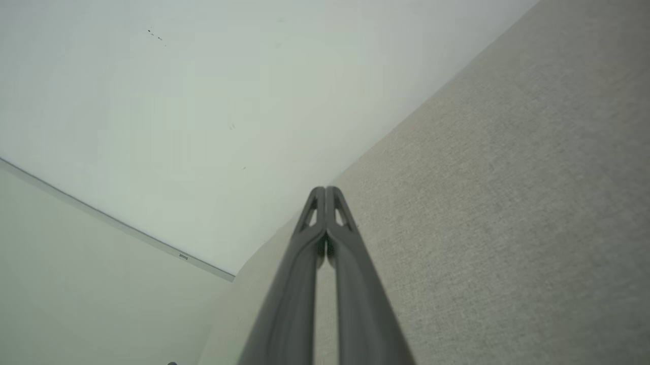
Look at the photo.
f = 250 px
If I'm looking through this camera, how far away is pixel column 589, row 258?
[1] 13.7 centimeters
[2] 5.8 centimeters
[3] 3.7 centimeters
[4] 8.9 centimeters
[1] 13.7 centimeters
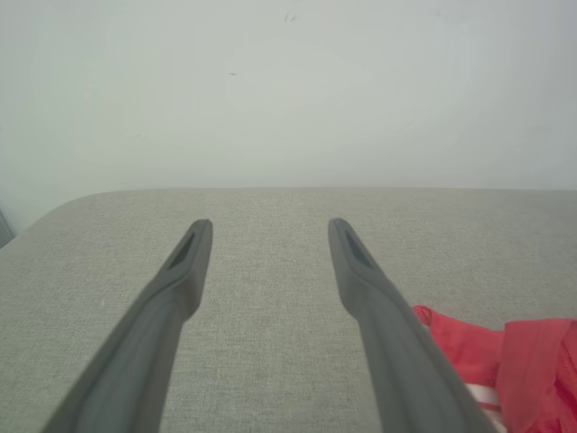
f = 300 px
If I'm looking through this camera, how far away is pixel column 411, row 138?
[1] 35.1 centimeters
[2] 61.8 centimeters
[2] 61.8 centimeters
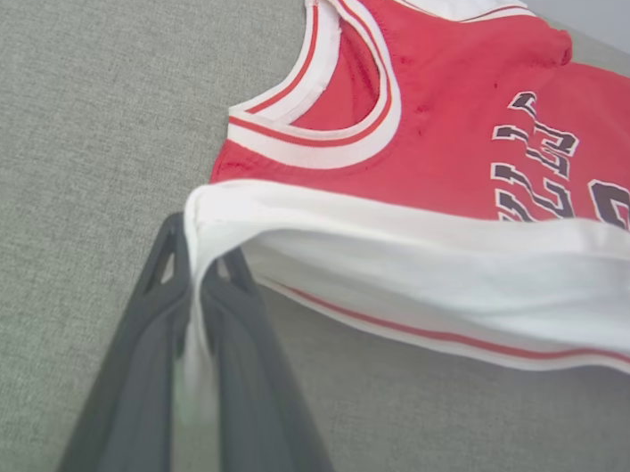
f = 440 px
If I'm looking through this camera, how far away is pixel column 0, row 406?
[1] 24.7 centimeters
[2] 13.7 centimeters
[2] 13.7 centimeters
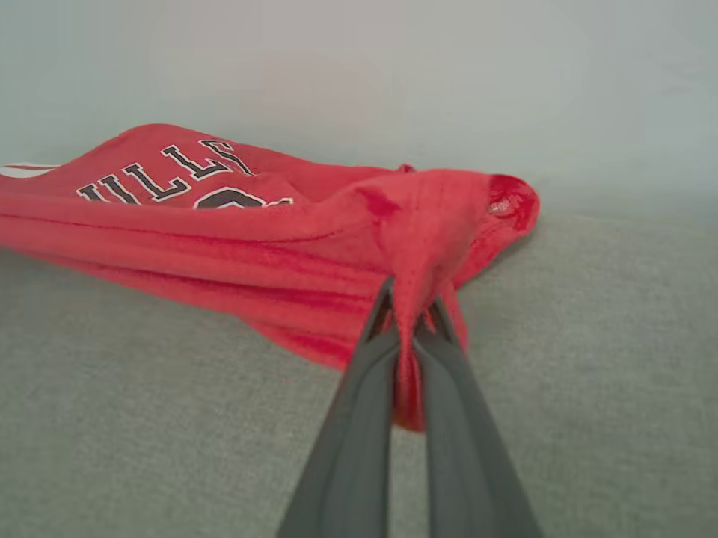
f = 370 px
If I'm looking through this camera, how far away is pixel column 679, row 302?
[1] 16.4 centimeters
[2] 25.0 centimeters
[1] 16.4 centimeters
